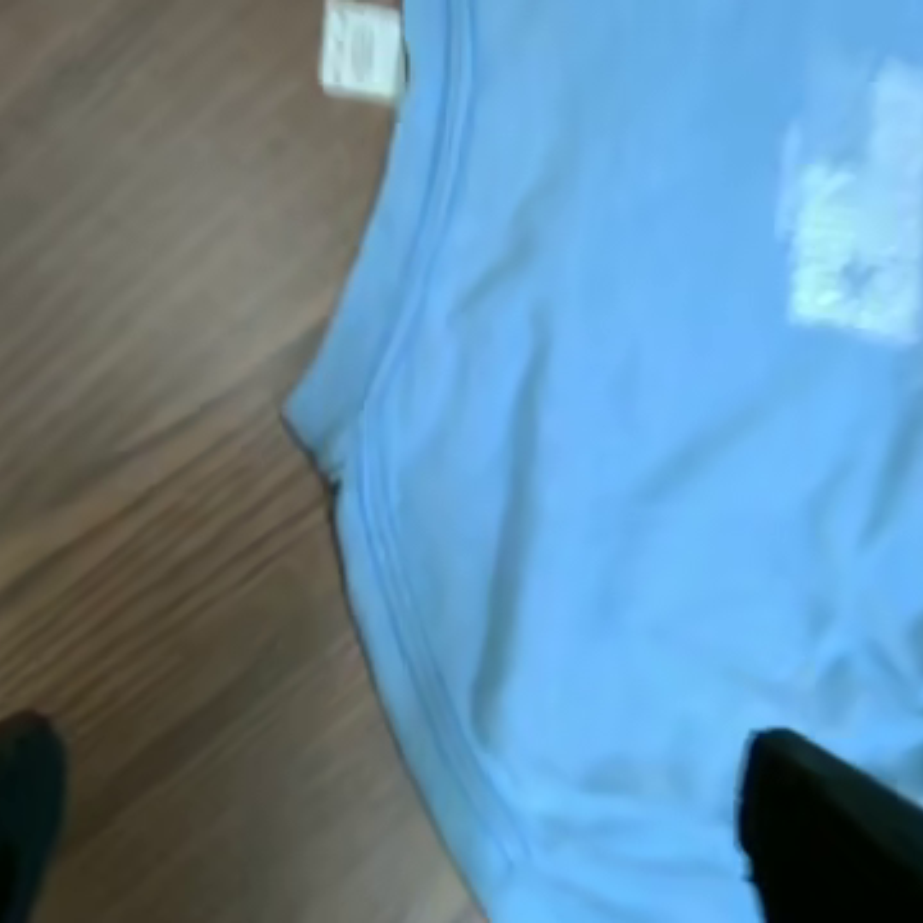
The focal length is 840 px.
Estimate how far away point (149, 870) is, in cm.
24.2
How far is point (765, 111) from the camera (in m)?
0.275
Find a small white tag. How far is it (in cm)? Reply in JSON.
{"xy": [362, 55], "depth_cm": 24.8}
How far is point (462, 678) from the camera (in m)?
0.259
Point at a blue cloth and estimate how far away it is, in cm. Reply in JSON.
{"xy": [760, 419], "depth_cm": 27.8}
